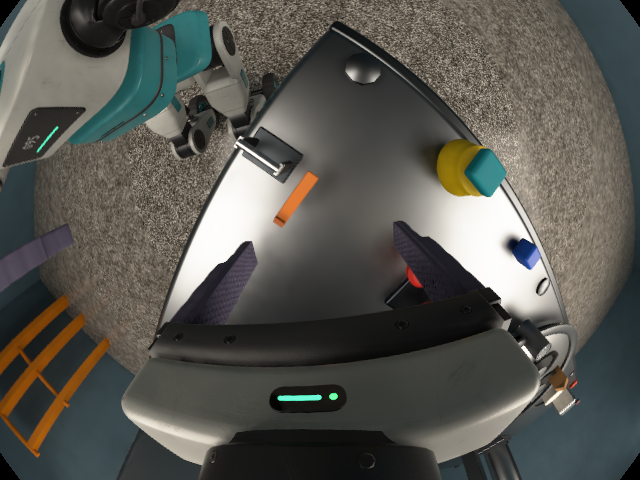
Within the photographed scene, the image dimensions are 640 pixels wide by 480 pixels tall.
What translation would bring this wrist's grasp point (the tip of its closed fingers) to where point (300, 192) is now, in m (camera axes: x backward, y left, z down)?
(-0.106, 0.030, -0.068)

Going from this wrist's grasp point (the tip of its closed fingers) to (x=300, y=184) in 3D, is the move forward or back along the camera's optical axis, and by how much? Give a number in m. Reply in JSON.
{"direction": "forward", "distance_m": 0.101}

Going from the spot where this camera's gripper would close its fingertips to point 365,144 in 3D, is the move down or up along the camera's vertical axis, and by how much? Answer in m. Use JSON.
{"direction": "up", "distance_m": 0.161}

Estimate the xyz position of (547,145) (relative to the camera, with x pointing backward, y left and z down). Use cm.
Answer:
(-102.4, -170.5, -70.8)

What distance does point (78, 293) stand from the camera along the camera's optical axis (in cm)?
163.9

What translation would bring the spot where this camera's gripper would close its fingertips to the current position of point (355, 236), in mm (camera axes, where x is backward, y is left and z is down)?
(-208, -62, -9)

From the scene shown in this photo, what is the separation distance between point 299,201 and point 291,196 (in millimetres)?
13

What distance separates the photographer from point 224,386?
5.2cm

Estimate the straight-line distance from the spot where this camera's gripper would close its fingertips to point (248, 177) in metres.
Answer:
0.242

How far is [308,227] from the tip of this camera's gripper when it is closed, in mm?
207

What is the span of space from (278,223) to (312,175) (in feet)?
0.267

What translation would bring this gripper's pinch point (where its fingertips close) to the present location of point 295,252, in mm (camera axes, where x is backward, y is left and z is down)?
(-222, 49, 20)

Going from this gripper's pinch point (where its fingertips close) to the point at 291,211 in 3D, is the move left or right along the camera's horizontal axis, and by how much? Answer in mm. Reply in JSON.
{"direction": "left", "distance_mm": 43}

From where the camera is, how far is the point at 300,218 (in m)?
0.406

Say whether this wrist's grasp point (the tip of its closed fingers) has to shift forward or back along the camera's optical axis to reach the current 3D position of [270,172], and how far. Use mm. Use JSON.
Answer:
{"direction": "forward", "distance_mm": 159}

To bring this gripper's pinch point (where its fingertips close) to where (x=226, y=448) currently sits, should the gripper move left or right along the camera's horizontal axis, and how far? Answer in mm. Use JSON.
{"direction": "left", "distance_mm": 22}

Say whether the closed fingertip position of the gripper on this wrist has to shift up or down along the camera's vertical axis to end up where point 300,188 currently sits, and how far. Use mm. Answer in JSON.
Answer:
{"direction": "up", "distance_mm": 74}

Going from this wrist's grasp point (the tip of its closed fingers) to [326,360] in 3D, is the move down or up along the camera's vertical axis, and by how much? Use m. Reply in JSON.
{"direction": "down", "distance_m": 0.031}

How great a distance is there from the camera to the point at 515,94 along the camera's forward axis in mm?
929
